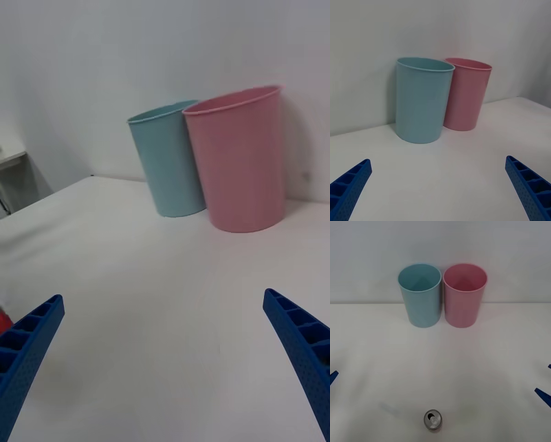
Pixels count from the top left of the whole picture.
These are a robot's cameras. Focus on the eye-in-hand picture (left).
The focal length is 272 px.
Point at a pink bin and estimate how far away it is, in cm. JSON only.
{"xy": [239, 160], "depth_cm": 42.9}
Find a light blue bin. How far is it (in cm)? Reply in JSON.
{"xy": [168, 160], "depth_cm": 54.9}
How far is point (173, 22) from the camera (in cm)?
55.0
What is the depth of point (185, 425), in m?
0.25
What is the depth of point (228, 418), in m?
0.24
